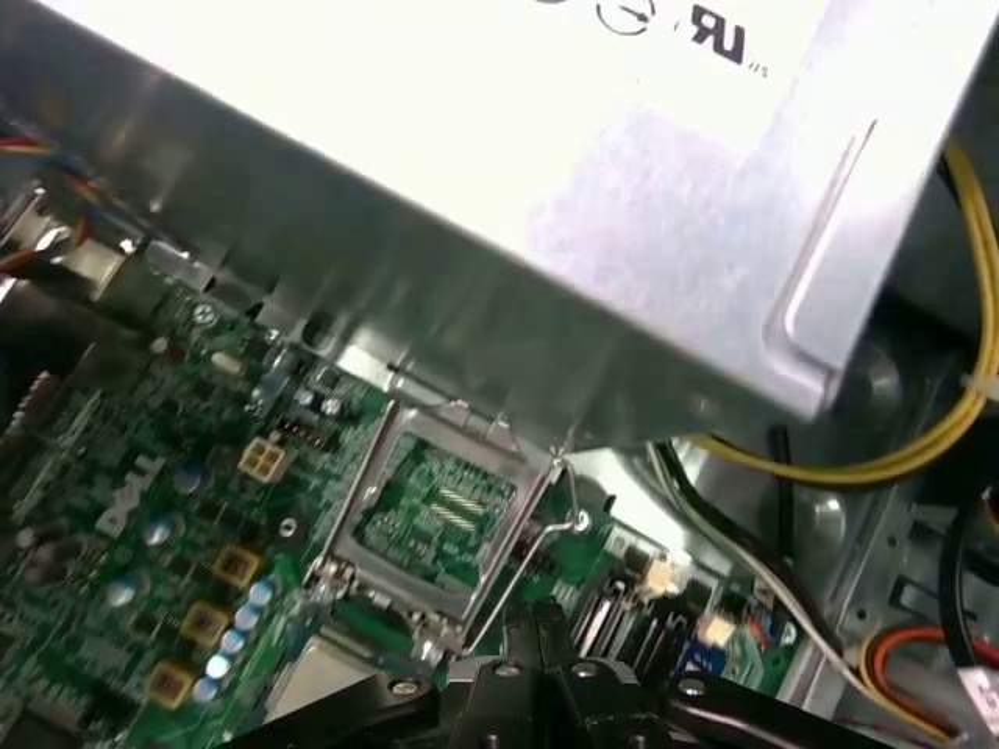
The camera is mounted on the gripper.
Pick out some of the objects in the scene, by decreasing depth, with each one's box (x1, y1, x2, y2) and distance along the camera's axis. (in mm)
1. black cable: [766, 424, 795, 563]; 209 mm
2. black cable: [656, 443, 843, 654]; 192 mm
3. blue cylindrical capacitor: [173, 462, 208, 495]; 187 mm
4. green computer motherboard: [0, 279, 795, 749]; 185 mm
5. blue cylindrical capacitor: [247, 579, 275, 607]; 176 mm
6. blue cylindrical capacitor: [234, 604, 262, 632]; 174 mm
7. blue cylindrical capacitor: [220, 629, 247, 655]; 173 mm
8. blue cylindrical capacitor: [192, 677, 219, 704]; 171 mm
9. red cable: [873, 626, 999, 683]; 161 mm
10. black cable: [938, 498, 983, 669]; 137 mm

